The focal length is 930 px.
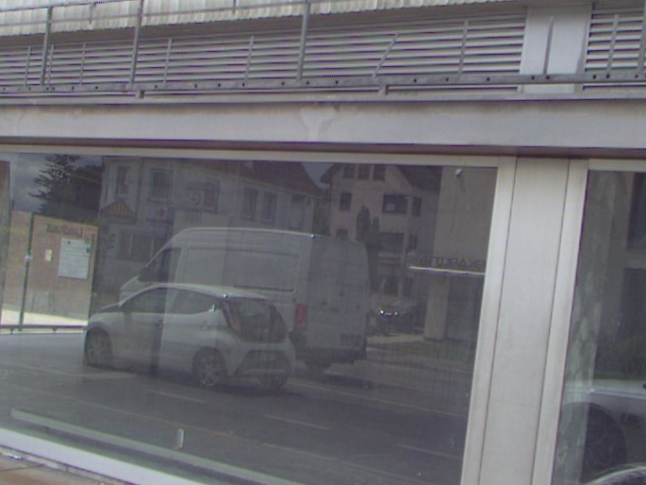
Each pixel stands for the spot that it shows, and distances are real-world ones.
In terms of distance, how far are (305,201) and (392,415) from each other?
2.85 meters

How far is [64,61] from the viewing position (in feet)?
23.2

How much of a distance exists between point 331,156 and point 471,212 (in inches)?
235

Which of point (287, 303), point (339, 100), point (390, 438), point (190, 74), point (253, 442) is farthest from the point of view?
point (287, 303)

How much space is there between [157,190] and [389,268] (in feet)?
11.0

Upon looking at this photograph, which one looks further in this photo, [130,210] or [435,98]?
[130,210]

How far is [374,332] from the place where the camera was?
1164 centimetres

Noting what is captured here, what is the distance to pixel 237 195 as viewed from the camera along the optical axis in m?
12.3

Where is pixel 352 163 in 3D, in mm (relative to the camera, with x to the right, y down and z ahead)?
(177, -452, 5655)

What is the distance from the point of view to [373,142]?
5201mm

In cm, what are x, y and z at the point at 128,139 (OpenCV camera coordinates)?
(-129, -65, 621)

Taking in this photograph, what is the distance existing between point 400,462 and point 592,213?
3.62 metres

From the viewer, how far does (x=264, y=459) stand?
24.0 feet

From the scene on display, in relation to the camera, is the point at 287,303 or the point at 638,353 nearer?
the point at 287,303

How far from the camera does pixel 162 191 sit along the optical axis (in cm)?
1256

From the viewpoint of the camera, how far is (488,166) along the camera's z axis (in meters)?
5.17

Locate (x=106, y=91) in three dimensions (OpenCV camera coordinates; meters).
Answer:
(-1.49, -0.99, 6.47)

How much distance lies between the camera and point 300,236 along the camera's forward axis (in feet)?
39.3

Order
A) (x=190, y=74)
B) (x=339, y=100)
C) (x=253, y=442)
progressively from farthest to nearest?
(x=253, y=442), (x=190, y=74), (x=339, y=100)

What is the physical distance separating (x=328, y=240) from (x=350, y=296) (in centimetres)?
75

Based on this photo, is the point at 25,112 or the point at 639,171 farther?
the point at 25,112

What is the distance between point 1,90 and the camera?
7467mm

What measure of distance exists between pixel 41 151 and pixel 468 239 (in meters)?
5.80
